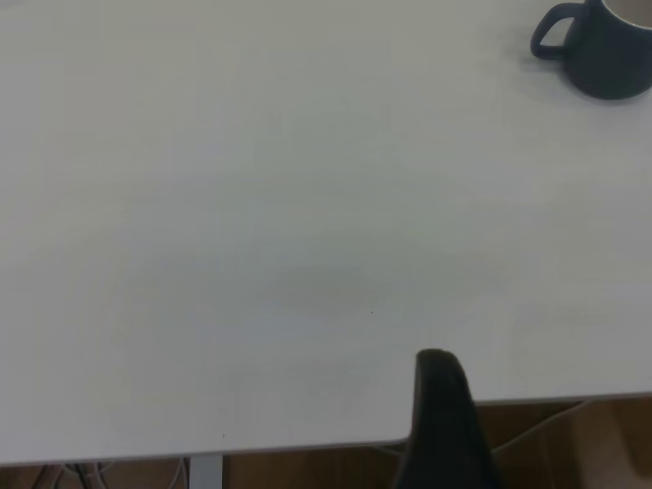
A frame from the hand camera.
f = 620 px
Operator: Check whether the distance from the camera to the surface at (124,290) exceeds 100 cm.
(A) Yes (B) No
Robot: B
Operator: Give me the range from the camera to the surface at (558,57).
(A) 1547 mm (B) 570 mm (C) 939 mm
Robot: B
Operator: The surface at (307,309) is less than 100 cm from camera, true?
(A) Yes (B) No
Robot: A
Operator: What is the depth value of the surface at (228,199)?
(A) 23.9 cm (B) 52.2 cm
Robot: B
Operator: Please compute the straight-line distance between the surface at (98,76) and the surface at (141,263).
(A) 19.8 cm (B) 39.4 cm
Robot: A
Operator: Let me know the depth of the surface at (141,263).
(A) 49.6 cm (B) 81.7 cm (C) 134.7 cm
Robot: A
